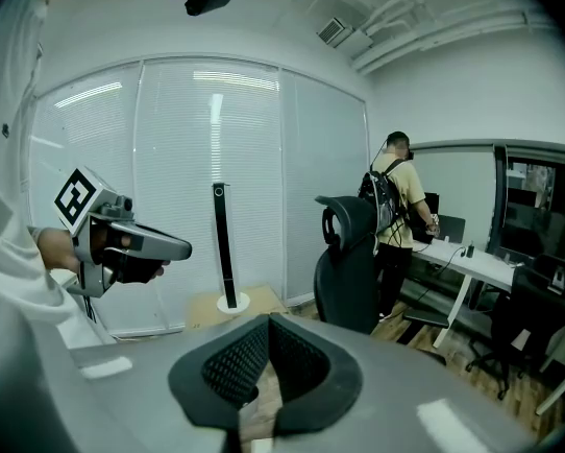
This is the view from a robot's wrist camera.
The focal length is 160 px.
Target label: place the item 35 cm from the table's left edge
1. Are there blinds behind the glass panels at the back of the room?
Yes, there are.
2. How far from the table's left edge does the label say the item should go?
35 cm
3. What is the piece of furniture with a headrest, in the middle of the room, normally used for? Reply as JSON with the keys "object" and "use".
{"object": "office chair", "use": "sitting on, usually while working at a desk"}
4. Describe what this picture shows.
A wide-angle view of an office from above a grey table, with dark gripper fingers in front, a hand holding a device with a black-and-white marker on the left, and a person standing by a white desk on the right.
5. What's farther from the viewpoint: point (277, 212) or the backpack at (397, 204)?
point (277, 212)
